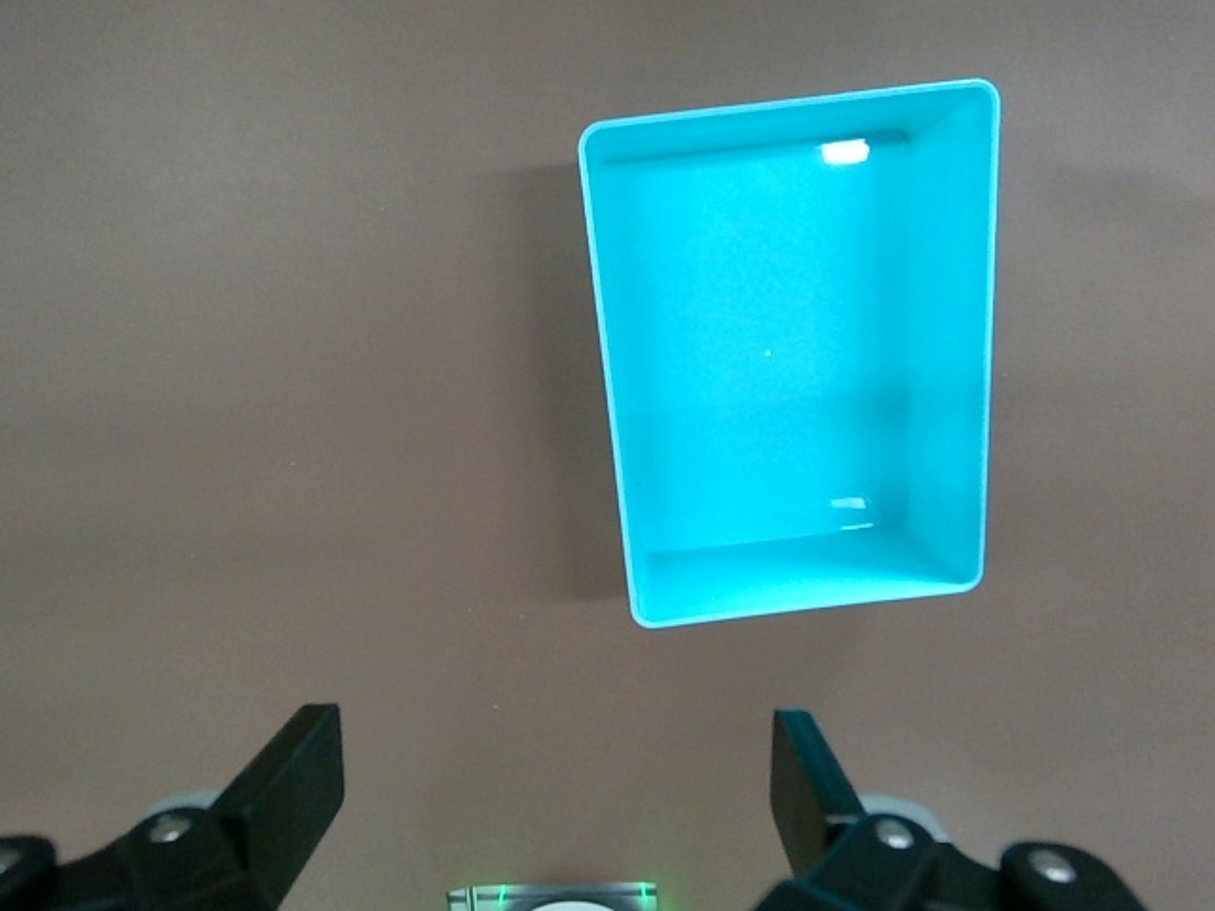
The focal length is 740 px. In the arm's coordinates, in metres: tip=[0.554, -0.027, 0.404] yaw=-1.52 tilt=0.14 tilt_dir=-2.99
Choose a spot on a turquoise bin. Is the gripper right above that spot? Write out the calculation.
Turquoise bin: pixel (794, 251)
Where the gripper would land: (584, 401)
Gap right in the picture ≈ 0.154 m
Gap up in the picture ≈ 0.108 m
Picture right, in the arm's axes = (cos(yaw), sin(yaw)) = (cos(-1.52), sin(-1.52)) = (0.051, -0.999)
Picture up, in the arm's axes = (-sin(yaw), cos(yaw)) = (0.999, 0.051)
Move = gap right × picture right + gap up × picture up = 0.154 × (0.051, -0.999) + 0.108 × (0.999, 0.051) = (0.116, -0.148) m
Goal = tip + move = (0.554, -0.027) + (0.116, -0.148) = (0.670, -0.175) m
Distance to move = √(0.116² + (-0.148)²) = 0.188 m
Lined up (within 0.02 m)? 0.188 ≥ 0.02, so no
